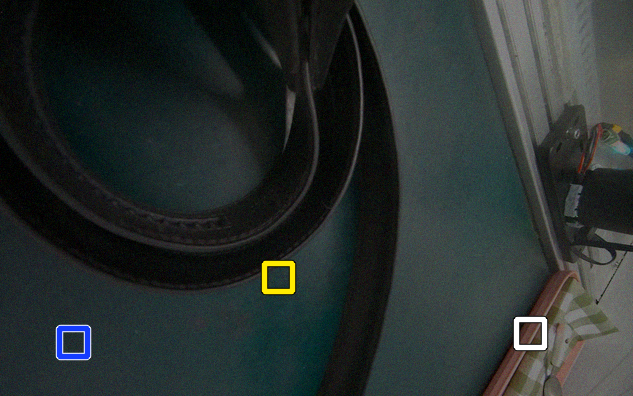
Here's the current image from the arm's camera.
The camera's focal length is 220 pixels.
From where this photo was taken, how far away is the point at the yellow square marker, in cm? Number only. 13.7
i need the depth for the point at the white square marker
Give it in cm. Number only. 29.2
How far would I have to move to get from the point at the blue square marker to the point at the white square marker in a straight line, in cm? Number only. 45.2
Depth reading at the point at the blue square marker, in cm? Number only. 10.2
